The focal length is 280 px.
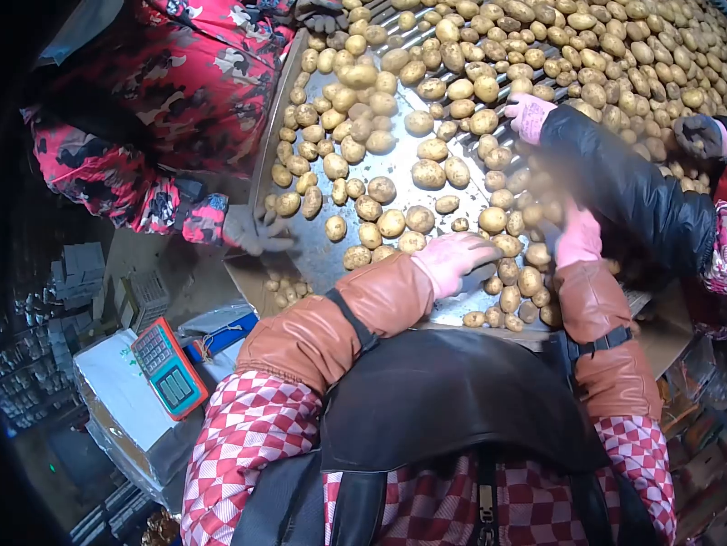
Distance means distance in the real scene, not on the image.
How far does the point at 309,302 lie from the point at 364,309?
0.071 m

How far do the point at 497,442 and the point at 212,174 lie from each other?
710 mm

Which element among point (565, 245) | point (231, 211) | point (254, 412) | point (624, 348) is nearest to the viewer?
point (254, 412)

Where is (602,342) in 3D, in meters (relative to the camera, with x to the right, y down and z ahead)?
(0.320, 0.097, 0.268)

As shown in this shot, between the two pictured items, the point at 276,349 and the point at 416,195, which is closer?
the point at 276,349

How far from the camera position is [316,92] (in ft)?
1.781

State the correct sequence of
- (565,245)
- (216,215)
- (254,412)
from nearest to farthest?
(254,412) → (565,245) → (216,215)

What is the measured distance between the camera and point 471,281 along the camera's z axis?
1.293 feet

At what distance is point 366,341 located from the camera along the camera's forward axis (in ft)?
1.233

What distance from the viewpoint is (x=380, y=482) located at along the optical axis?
141 mm

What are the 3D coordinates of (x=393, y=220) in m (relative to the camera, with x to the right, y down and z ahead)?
(0.055, -0.097, 0.514)

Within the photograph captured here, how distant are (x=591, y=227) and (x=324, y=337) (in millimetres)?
430

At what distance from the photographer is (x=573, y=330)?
0.310m

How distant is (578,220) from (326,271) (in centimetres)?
50.7

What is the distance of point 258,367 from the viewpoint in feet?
0.911

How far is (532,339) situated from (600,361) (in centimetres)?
19.8

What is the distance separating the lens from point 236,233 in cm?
48.0

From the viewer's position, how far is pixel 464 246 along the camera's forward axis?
0.381 metres

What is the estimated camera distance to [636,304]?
35.7 centimetres

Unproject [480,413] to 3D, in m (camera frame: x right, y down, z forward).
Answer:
(0.086, 0.109, 0.181)

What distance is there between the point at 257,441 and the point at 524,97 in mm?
564

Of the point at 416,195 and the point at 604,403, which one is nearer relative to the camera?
the point at 604,403
